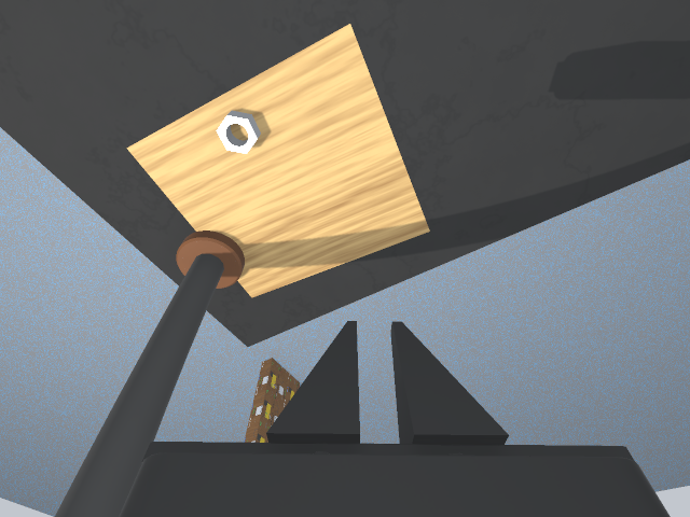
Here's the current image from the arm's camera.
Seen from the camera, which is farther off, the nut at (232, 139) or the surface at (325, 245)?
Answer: the surface at (325, 245)
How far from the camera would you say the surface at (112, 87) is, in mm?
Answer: 379 mm
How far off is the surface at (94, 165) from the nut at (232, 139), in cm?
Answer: 18.0 cm
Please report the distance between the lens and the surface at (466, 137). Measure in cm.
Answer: 41.0 cm
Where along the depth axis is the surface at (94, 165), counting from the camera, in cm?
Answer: 43.0 cm
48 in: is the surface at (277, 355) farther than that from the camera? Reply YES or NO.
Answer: YES
